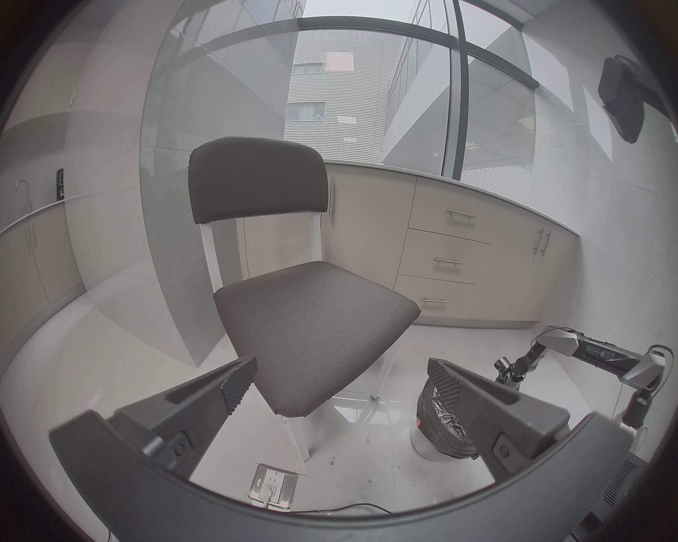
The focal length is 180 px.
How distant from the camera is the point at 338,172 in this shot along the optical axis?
68.2cm

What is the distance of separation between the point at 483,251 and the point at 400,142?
2.895 ft

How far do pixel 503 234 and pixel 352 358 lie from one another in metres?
0.95

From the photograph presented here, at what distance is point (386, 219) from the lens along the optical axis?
74.2 centimetres

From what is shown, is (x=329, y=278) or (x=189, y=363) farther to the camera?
(x=189, y=363)

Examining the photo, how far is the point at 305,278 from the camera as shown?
0.48 m

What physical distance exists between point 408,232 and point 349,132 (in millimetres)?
855

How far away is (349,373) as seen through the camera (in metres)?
0.24

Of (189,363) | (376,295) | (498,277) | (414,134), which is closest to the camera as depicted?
(376,295)

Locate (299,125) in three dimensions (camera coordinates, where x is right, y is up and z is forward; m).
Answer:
(-0.272, 1.019, 1.049)

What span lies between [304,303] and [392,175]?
0.61 metres

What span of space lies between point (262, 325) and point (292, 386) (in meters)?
0.13

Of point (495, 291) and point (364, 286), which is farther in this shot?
point (495, 291)

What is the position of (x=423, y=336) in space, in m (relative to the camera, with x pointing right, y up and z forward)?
(0.474, -0.365, 0.935)

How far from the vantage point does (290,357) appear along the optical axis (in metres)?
0.24

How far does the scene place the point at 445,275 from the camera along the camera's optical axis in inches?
32.34

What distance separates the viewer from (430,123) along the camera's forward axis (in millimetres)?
954

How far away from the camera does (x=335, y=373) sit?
23.2 centimetres

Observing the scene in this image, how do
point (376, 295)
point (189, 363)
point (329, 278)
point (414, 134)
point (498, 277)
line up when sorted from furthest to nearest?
point (414, 134)
point (498, 277)
point (189, 363)
point (329, 278)
point (376, 295)

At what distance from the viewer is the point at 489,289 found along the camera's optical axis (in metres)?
0.82

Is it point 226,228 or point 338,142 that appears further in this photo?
point 338,142

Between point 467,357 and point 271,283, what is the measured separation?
39.71 inches

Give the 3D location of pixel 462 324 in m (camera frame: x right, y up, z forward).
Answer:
(0.788, -0.339, 1.003)
